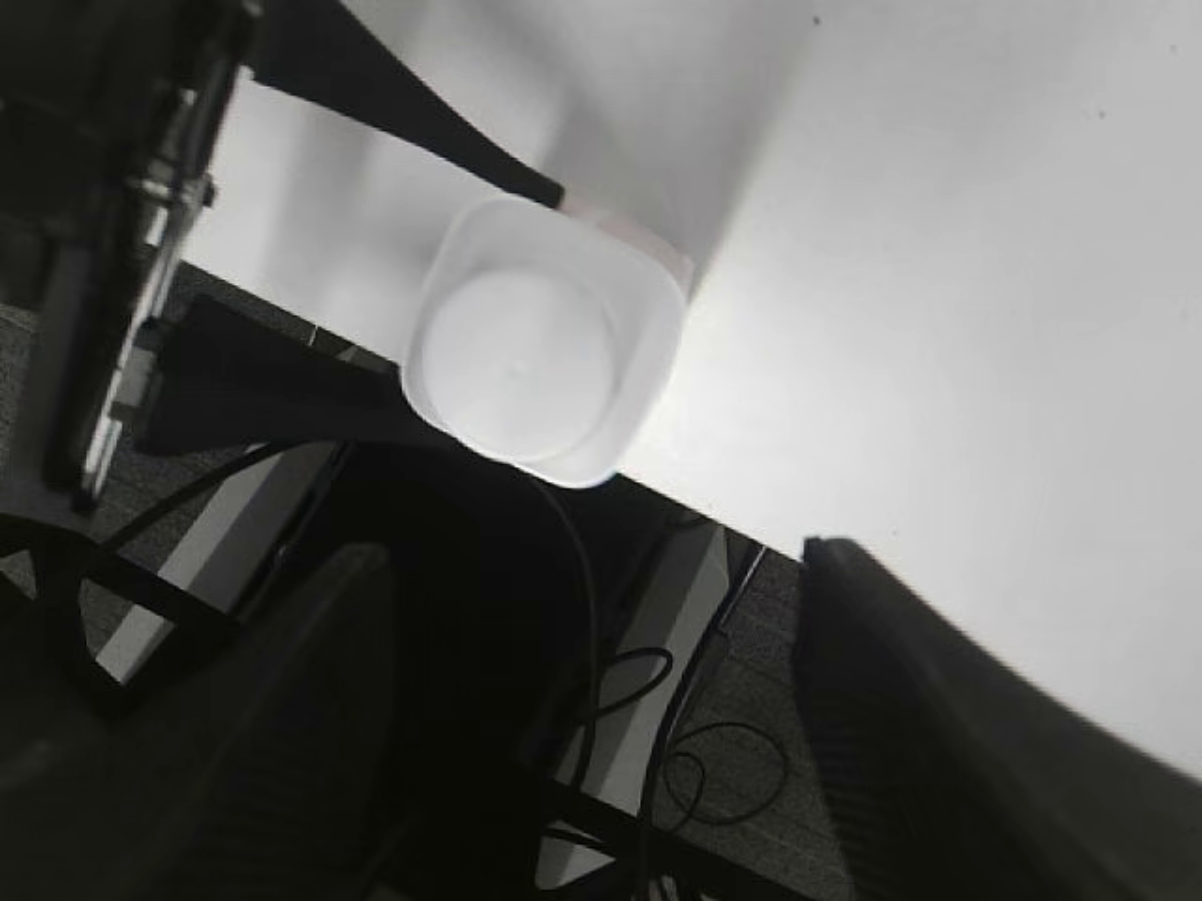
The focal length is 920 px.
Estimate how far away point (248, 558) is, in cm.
68.2
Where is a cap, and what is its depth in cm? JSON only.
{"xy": [517, 368], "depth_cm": 18.5}
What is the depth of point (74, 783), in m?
0.070
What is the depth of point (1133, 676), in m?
0.313
